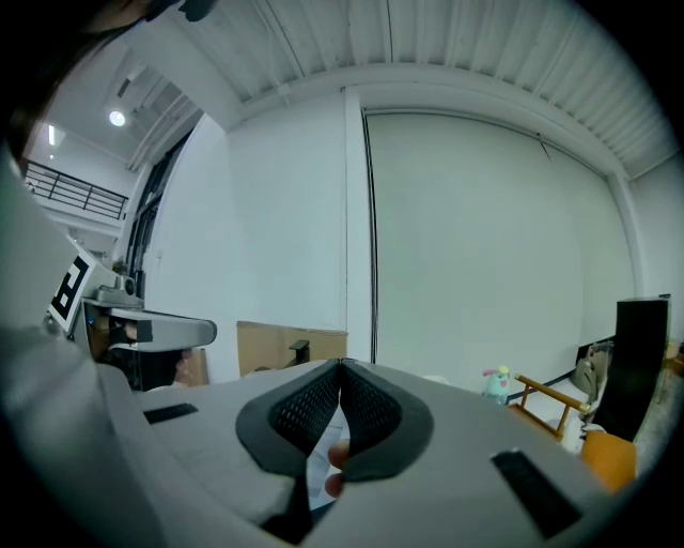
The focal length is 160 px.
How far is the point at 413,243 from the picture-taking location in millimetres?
833

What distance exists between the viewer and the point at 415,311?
79.0cm

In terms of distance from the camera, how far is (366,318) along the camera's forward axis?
63.5 cm

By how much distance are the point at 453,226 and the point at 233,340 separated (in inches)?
55.81

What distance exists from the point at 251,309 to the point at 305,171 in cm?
83.1

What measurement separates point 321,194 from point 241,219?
53.6cm

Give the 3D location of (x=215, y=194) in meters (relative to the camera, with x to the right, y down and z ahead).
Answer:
(-0.996, -0.651, 0.990)

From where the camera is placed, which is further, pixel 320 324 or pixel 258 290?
pixel 258 290

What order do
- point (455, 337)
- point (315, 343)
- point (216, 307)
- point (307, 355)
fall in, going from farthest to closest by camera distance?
point (216, 307)
point (455, 337)
point (315, 343)
point (307, 355)

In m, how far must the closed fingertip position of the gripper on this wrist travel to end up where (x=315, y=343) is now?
0.60

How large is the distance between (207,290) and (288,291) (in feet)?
2.06

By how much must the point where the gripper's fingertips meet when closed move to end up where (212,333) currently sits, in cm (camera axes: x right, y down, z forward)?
(-12.8, 0.6, 2.9)

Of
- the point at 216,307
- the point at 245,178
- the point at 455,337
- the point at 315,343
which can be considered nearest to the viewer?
the point at 315,343

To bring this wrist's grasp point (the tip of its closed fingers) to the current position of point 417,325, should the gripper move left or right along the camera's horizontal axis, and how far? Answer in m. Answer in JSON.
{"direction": "right", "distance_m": 0.399}

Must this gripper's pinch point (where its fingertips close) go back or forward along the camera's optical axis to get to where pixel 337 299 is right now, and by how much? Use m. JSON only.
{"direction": "forward", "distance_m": 0.591}

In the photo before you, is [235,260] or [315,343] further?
[235,260]

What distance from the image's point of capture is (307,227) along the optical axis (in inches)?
30.47

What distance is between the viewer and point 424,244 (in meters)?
0.82

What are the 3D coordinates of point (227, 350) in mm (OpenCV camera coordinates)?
(-679, 432, 783)

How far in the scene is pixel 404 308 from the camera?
31.61 inches

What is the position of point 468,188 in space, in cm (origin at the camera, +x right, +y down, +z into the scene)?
(80.4, -56.1, 79.4)

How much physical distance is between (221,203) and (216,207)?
6.0cm

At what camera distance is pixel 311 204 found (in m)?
0.79

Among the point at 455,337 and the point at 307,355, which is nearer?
the point at 307,355

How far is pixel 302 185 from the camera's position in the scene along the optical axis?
0.82m

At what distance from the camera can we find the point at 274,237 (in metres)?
0.81

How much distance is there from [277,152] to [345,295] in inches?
42.41
